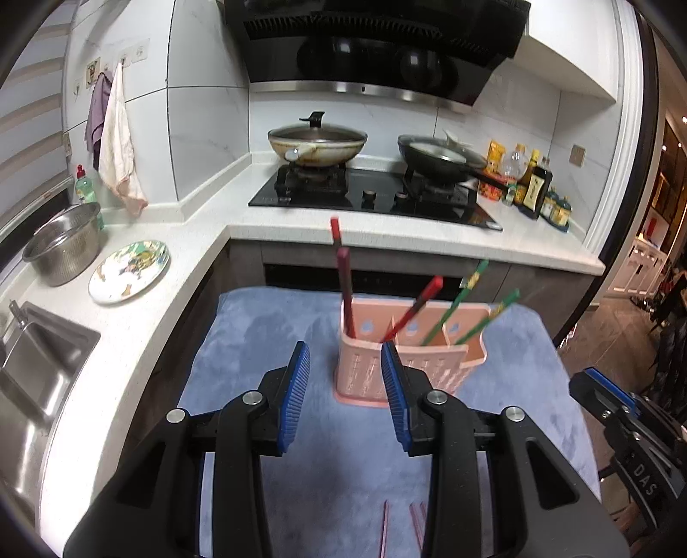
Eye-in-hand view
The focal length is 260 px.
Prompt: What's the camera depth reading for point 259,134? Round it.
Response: 96 cm

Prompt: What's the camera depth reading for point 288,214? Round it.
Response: 64 cm

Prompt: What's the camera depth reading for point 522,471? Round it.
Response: 4 cm

